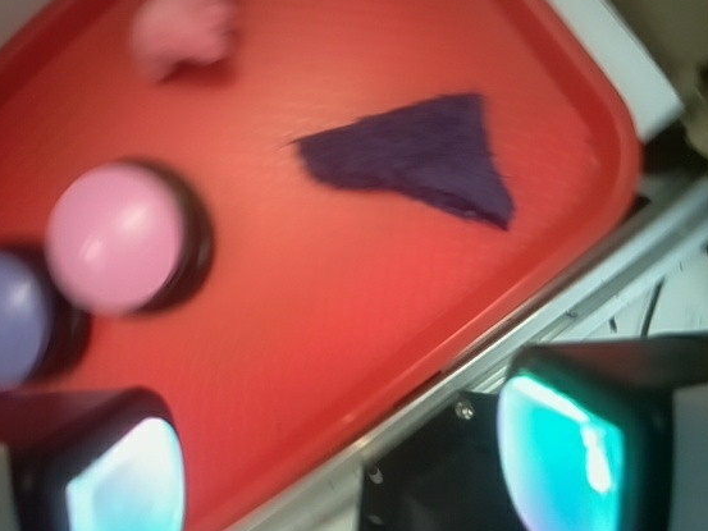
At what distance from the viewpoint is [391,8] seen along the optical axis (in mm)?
229

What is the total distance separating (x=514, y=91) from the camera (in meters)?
0.23

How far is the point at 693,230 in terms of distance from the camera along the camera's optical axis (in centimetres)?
22.9

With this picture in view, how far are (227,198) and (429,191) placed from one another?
111 mm

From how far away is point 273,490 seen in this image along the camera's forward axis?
0.23 metres

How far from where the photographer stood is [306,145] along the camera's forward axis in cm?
22.2

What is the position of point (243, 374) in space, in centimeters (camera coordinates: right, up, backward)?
(-6.2, -6.1, -23.6)

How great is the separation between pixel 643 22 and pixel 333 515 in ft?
1.10

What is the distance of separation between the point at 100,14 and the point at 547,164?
26.9 cm

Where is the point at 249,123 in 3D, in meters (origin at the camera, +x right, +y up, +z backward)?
(-0.058, 0.079, -0.230)

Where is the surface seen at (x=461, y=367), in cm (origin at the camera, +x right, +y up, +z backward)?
(5.9, -5.6, -23.1)

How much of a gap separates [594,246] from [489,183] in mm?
68

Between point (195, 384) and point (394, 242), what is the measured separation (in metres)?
0.14

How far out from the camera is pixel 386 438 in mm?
234

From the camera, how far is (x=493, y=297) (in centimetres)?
23.1

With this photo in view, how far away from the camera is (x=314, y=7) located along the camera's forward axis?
0.23 meters

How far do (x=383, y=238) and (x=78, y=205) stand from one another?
0.519 ft

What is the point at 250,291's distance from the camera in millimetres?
234
